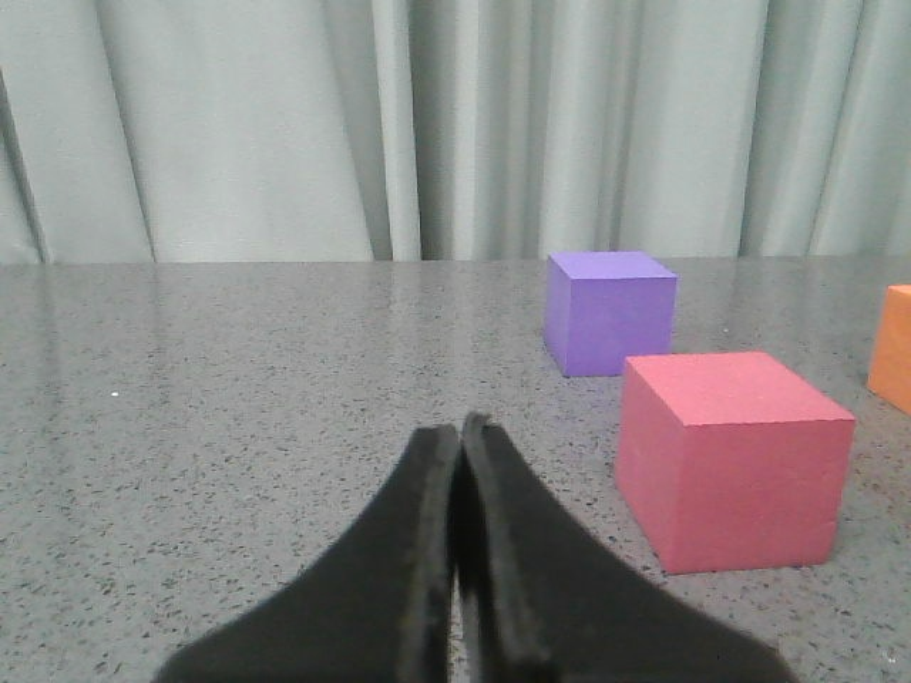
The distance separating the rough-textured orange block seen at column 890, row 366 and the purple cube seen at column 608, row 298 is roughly 15.1cm.
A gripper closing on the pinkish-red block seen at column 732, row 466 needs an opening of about 8.6cm.
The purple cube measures 7.8cm across.
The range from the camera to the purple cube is 38.9cm.
